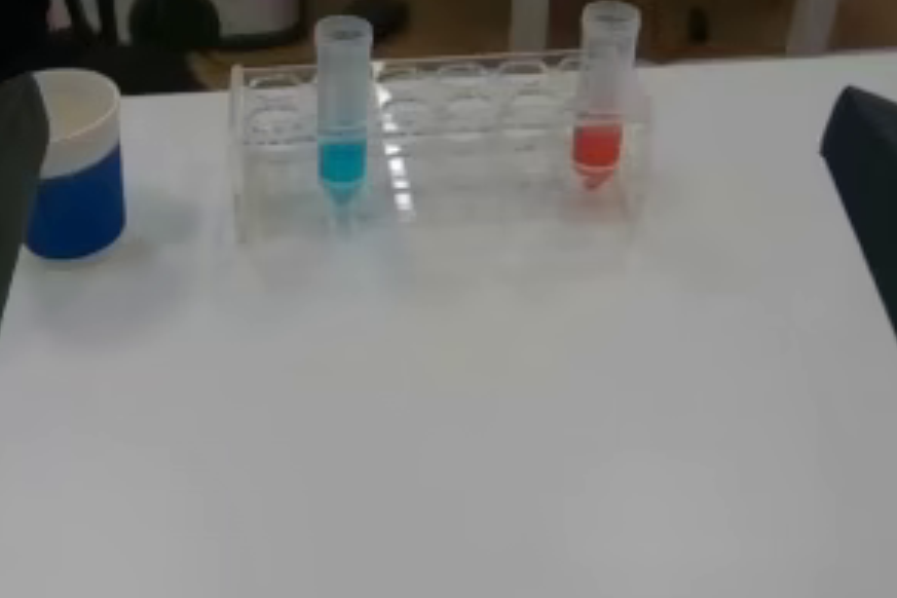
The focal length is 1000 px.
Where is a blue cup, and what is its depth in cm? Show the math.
Position in the image: (75, 223)
Edge pixels: (75, 72), (75, 260)
Apparent size = 260 - 72 = 188 px
Physical size ≈ 10.4 cm
Distance = focal length × physical size / apparent size = 1000 × 10.4 / 188 = 55.3 cm
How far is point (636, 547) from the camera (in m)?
0.406
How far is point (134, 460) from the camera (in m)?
0.448
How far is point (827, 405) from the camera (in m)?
0.464
